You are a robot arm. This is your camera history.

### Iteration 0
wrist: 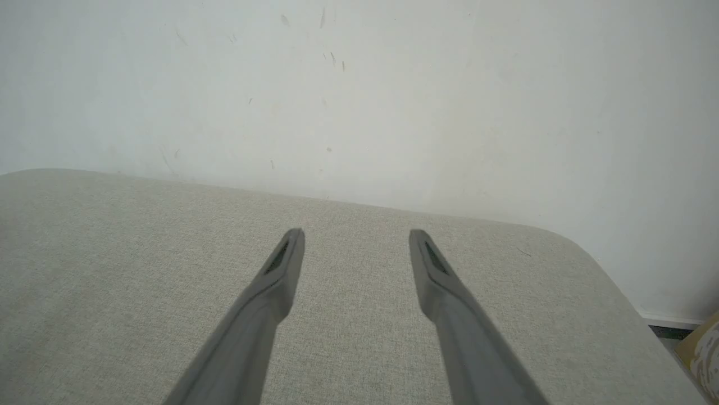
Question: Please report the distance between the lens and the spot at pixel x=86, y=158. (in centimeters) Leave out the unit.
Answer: 67.0

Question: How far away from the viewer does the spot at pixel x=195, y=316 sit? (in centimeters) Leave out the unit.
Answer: 24.5

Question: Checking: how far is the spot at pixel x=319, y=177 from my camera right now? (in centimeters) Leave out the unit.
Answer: 58.8


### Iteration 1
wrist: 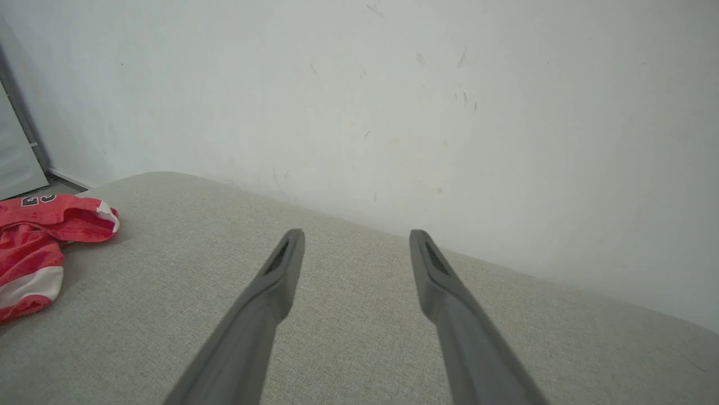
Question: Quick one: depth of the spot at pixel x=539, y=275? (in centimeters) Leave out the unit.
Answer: 49.4

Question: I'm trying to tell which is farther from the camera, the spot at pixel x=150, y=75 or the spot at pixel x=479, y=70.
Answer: spot at pixel x=150, y=75


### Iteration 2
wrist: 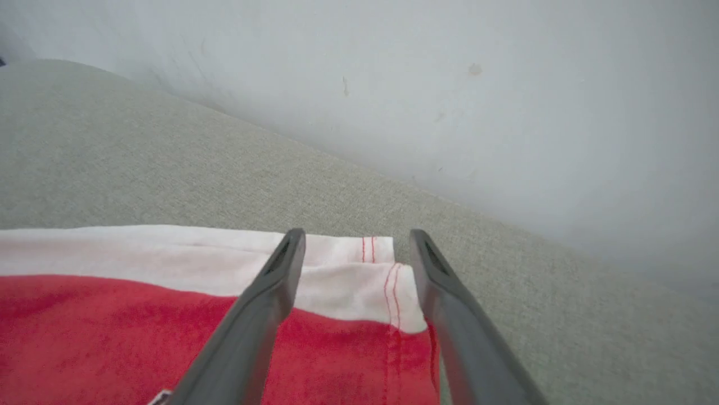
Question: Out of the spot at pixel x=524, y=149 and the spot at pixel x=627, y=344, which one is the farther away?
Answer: spot at pixel x=524, y=149

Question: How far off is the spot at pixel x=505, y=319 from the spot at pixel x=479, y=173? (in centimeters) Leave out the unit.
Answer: 15.9


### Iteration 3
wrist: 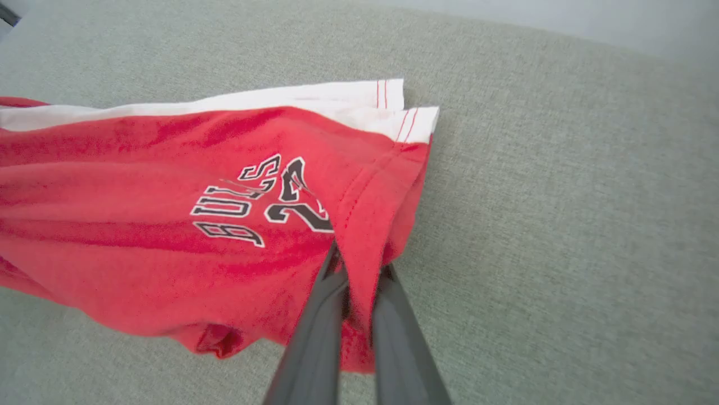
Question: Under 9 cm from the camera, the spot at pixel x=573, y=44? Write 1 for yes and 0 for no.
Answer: 0

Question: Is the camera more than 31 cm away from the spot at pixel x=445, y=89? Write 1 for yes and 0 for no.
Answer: 0

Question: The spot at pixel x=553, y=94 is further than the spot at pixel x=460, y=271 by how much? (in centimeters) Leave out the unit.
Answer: 3.6

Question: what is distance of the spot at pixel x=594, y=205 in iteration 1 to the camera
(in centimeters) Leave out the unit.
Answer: 41.4

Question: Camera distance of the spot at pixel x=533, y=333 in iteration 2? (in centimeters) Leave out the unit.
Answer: 15.1

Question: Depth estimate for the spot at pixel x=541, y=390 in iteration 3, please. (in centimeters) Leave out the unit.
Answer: 12.5

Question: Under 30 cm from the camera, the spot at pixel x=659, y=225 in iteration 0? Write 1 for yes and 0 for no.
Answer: 0

